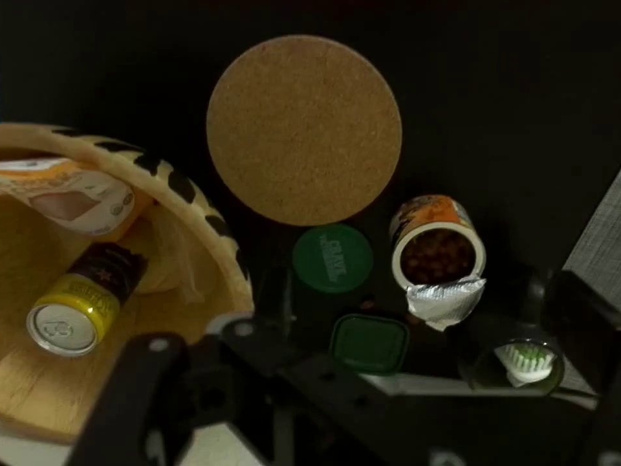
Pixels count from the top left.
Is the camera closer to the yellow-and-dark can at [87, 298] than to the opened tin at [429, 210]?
Yes
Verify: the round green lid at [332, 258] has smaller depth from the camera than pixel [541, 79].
No
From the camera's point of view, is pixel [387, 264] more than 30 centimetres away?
Yes
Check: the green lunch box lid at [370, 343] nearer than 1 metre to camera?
Yes
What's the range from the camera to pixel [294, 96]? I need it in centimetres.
Looks like 43 centimetres.
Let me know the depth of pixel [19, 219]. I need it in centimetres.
The depth is 47 centimetres.
